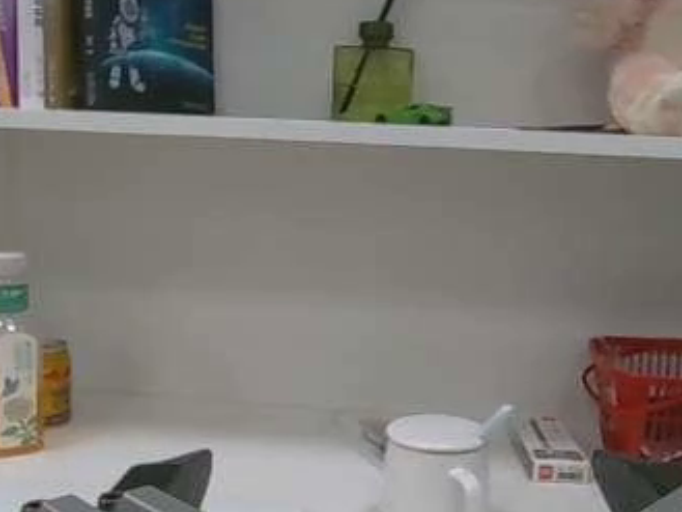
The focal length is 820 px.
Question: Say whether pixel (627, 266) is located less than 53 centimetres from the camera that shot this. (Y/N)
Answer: N.

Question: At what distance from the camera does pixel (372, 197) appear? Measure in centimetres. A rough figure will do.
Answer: About 97 centimetres.

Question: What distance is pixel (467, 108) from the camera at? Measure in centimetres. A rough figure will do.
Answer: About 94 centimetres.

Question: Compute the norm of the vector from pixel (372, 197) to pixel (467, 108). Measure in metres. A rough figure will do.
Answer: About 0.15 metres.

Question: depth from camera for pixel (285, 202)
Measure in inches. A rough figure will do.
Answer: About 39 inches.

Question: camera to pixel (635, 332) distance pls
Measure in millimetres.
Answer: About 956 millimetres.

